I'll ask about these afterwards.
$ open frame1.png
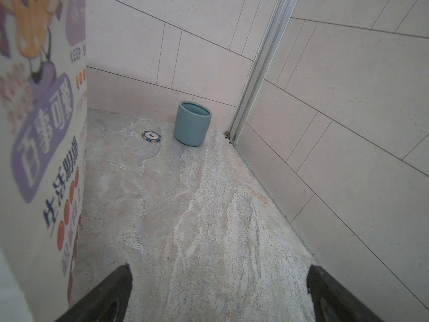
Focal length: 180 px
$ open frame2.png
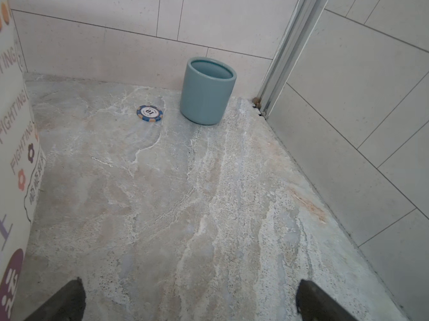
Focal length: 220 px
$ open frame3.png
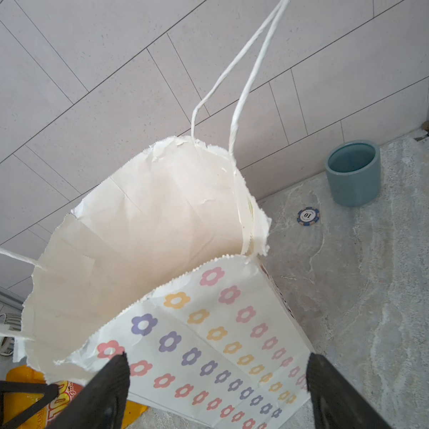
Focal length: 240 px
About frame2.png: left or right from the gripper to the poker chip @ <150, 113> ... left
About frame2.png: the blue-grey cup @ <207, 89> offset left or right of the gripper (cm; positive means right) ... +3.0
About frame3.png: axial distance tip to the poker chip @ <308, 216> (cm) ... 33.9
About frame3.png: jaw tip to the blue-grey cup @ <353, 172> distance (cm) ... 35.6
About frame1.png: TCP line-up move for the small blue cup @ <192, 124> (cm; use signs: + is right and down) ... -5.0, -0.1
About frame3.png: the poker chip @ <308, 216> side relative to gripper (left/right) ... right
